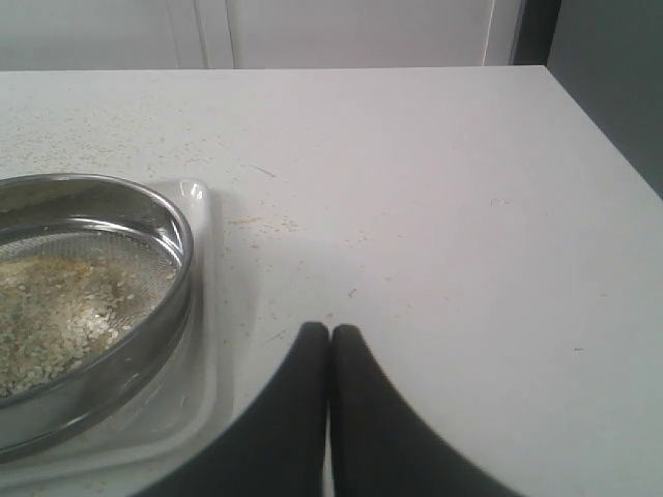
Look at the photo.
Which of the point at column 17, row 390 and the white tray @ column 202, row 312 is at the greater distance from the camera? white tray @ column 202, row 312
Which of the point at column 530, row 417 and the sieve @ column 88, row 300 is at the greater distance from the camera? sieve @ column 88, row 300
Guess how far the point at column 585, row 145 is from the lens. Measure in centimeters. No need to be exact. 52
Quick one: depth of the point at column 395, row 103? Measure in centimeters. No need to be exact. 62
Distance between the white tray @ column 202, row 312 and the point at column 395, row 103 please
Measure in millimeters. 379
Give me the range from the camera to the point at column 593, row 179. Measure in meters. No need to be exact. 0.47
